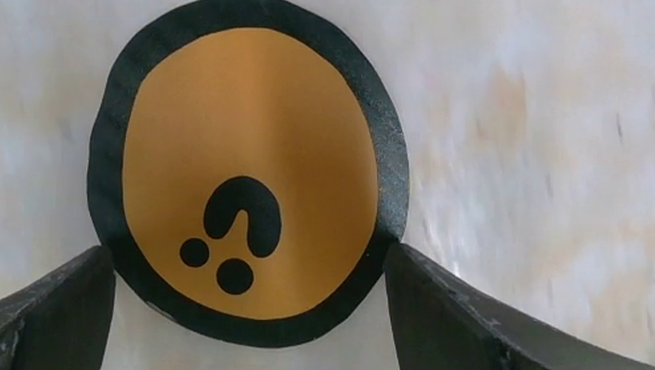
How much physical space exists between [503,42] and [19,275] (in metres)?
0.14

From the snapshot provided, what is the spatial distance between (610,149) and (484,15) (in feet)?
0.16

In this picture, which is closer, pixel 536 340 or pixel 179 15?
pixel 536 340

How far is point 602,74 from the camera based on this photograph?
0.507 ft

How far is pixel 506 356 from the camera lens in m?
0.08

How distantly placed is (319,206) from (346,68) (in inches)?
1.41

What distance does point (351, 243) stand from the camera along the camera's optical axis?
15.1 cm

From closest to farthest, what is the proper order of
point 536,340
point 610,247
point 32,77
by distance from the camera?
point 536,340, point 32,77, point 610,247

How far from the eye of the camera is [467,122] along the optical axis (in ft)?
0.50

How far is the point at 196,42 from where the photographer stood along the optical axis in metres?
0.14

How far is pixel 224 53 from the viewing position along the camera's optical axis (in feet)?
0.46

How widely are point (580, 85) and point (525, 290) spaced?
0.06 metres

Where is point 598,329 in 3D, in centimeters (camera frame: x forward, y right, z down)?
(16.4, 7.3, 3.9)

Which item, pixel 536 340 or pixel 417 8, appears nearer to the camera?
pixel 536 340

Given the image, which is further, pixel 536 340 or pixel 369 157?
pixel 369 157

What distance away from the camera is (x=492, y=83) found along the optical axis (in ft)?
0.50

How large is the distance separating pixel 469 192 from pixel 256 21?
70mm

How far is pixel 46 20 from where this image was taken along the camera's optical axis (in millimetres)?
137

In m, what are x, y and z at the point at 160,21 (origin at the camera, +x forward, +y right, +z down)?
(0.139, -0.042, -0.041)

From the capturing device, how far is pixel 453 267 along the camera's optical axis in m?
0.16

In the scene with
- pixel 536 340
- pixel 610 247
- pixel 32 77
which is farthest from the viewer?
pixel 610 247

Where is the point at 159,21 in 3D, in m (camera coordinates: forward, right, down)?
(0.139, -0.042, -0.041)

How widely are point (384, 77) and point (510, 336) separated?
78mm
